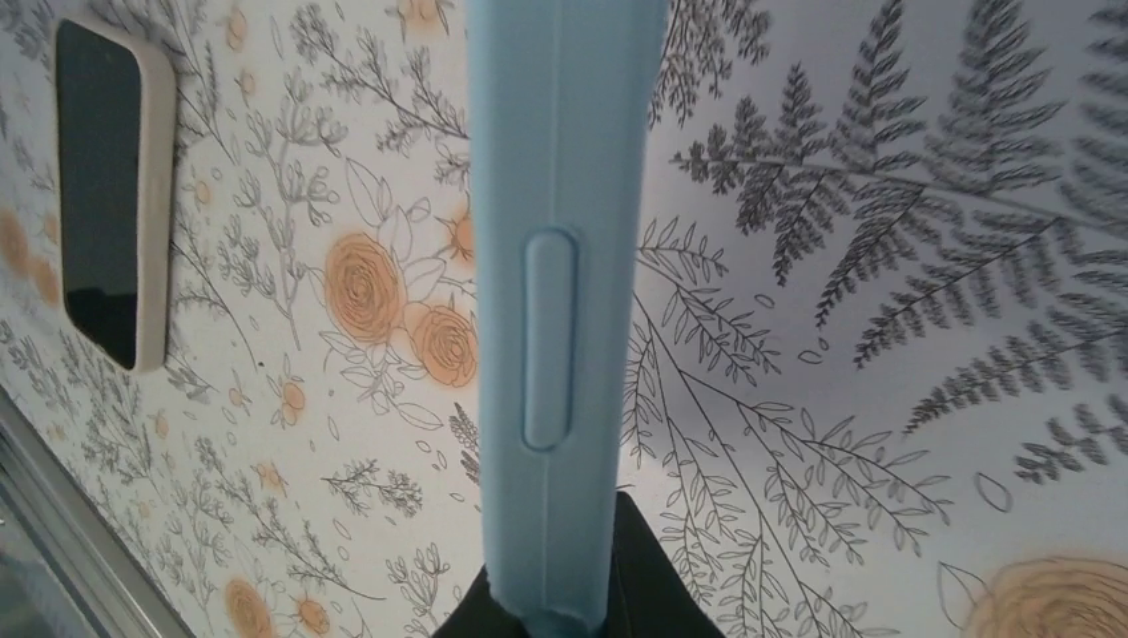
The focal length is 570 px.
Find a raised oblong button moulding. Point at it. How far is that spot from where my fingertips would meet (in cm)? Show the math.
Where the fingertips would meet: at (578, 527), depth ≈ 9.5 cm
Raised oblong button moulding: at (550, 339), depth ≈ 5.1 cm
Forward = object depth - fingertip depth = 5.1 - 9.5 = -4.4 cm
Right of the fingertips ≈ -0.3 cm
Down from the fingertips ≈ -3.3 cm
Straight-line distance = √(forward² + right² + down²) = √((-4.4)² + (-0.3)² + (-3.3)²) = 5.5 cm
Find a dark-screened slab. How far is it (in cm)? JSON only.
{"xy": [113, 193], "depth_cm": 24.7}
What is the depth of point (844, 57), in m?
0.119
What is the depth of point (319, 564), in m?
0.248
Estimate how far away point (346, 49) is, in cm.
18.3
